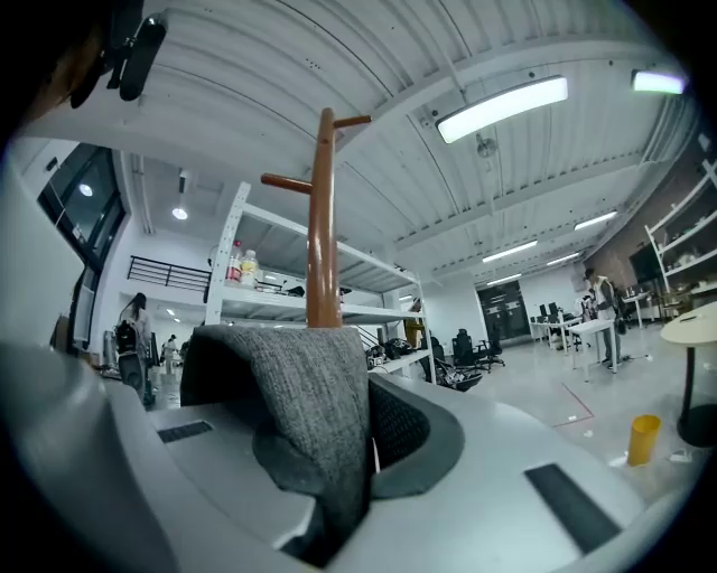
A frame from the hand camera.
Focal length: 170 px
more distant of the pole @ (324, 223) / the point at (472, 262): The point at (472, 262)
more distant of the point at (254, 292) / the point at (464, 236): The point at (464, 236)
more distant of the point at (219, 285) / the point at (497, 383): The point at (497, 383)
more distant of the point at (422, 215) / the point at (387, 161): The point at (422, 215)
